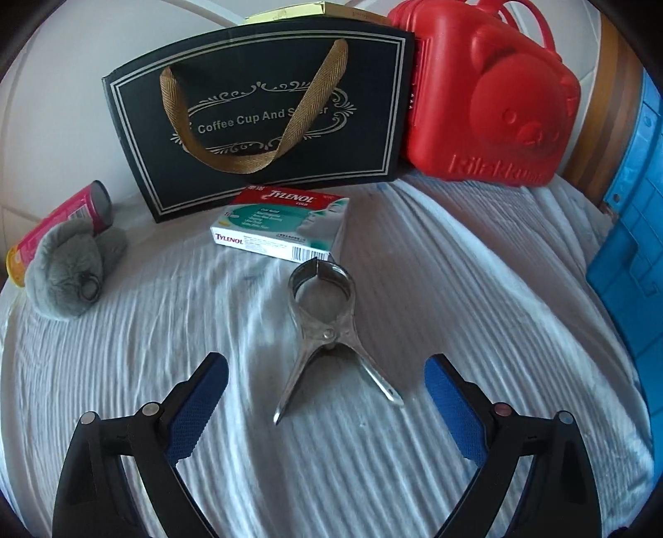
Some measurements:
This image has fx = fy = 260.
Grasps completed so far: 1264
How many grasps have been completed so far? 1264 grasps
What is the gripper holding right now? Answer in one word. Nothing
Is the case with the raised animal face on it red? Yes, the case with the animal face is red.
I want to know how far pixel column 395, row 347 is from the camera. Pixel column 395, row 347 sits about 16.0cm away.
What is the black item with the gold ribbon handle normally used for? It is normally used for carrying things, such as a gift or a purchase.
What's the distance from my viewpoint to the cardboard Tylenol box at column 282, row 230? Looks like 19.6cm.
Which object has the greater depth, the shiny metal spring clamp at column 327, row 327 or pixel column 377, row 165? That would be pixel column 377, row 165.
